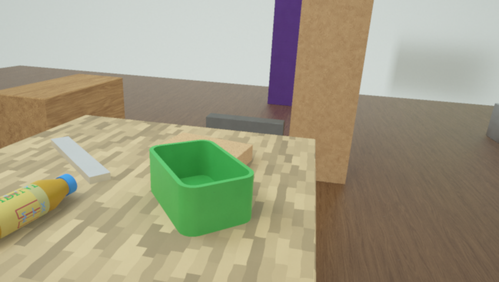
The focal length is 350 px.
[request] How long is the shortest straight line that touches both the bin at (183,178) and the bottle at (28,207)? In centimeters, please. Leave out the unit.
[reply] 10.4
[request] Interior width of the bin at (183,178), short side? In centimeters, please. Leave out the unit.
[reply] 9.5
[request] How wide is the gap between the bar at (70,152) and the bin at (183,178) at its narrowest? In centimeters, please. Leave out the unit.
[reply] 7.8
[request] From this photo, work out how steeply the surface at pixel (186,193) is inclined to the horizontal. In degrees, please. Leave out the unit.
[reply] 90
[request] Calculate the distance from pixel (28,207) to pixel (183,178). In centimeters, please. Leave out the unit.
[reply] 22.7
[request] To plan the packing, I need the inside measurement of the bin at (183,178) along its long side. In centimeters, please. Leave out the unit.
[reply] 15.3
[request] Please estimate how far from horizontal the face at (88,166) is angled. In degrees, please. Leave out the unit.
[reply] 0
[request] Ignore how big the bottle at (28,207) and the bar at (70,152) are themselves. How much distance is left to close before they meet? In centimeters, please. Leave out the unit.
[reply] 4.4
